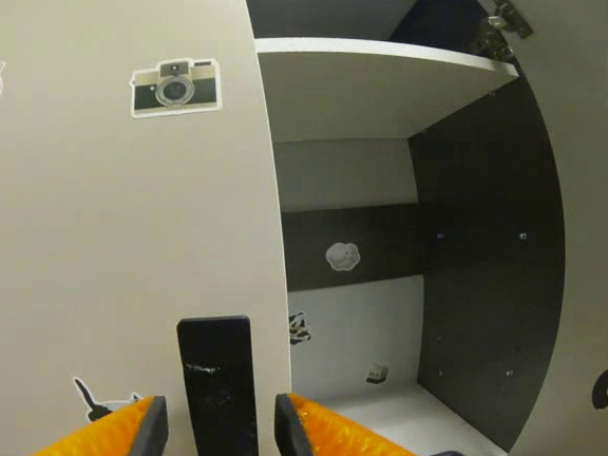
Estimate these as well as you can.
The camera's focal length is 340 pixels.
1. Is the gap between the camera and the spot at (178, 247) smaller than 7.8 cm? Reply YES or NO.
NO
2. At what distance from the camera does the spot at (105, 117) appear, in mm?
Around 153 mm
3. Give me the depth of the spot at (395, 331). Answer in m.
Around 0.506 m
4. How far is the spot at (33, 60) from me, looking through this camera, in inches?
Around 5.6 in
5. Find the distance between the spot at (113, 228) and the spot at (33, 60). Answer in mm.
Around 150 mm
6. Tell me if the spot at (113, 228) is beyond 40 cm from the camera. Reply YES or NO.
NO
